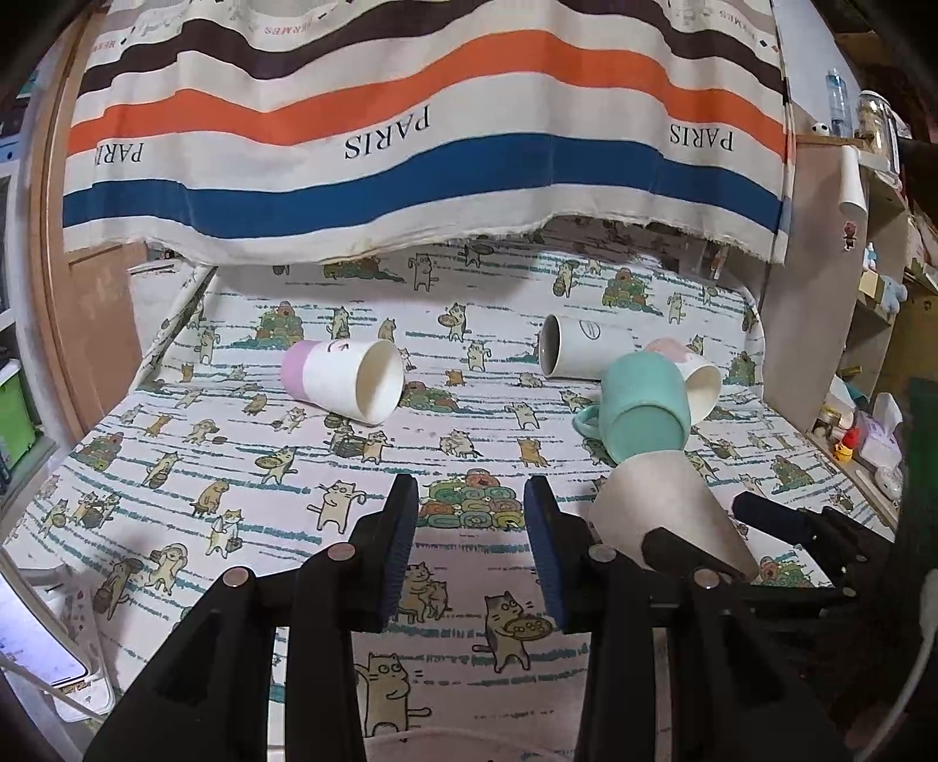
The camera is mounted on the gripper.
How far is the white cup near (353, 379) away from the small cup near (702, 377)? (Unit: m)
It comes to 0.384 m.

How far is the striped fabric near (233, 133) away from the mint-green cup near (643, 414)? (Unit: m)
It comes to 0.546 m.

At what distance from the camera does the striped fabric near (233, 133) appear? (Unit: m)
The camera is 0.286 m from the striped fabric near (233, 133).

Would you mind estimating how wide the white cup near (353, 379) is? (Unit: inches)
That'd be about 2.6 in.

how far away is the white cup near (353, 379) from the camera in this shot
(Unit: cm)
28.6 cm from the camera.

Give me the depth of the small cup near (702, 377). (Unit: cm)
It's roughly 36.7 cm from the lens.

